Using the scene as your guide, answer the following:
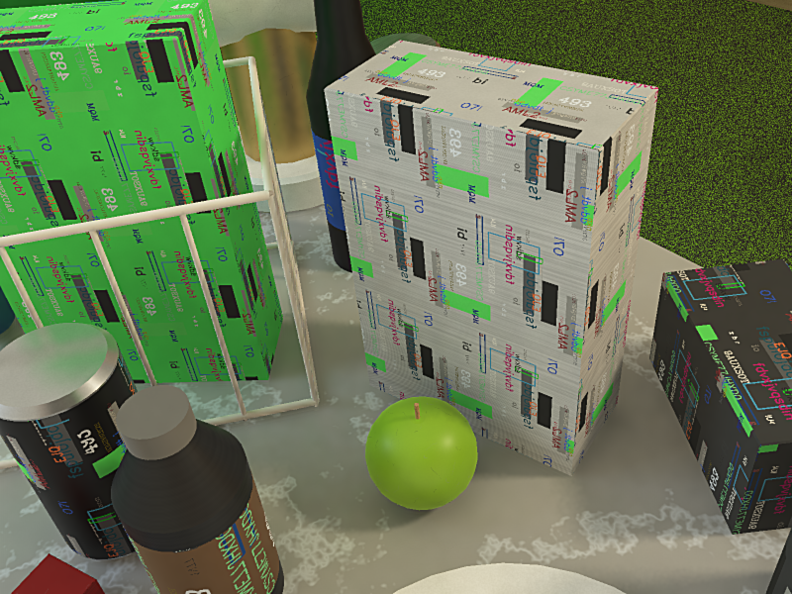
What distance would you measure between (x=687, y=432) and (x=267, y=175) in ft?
0.921

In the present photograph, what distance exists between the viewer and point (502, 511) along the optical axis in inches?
17.20

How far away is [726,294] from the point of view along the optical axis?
0.450 m

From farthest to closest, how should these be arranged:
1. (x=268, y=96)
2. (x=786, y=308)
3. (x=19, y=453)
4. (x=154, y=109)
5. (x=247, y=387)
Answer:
1. (x=268, y=96)
2. (x=247, y=387)
3. (x=786, y=308)
4. (x=154, y=109)
5. (x=19, y=453)

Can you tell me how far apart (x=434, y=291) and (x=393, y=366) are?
0.082 meters

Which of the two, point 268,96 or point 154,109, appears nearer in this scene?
point 154,109

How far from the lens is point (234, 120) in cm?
47.4

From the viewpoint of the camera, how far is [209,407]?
0.518 m

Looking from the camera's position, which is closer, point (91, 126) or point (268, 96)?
point (91, 126)

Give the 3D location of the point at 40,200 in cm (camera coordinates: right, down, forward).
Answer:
(-20.1, -5.5, 44.7)

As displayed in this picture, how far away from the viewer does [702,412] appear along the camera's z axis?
1.424 ft

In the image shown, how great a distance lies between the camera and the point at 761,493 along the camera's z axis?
0.392 m

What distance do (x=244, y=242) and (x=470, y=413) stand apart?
0.173 m

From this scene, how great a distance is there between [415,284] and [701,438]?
0.593 ft

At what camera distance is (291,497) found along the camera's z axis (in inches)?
17.98

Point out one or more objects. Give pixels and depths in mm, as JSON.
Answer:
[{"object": "box", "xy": [733, 383], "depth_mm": 398}]

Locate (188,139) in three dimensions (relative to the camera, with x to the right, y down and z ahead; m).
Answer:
(-0.109, -0.083, 0.418)

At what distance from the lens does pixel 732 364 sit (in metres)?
0.408
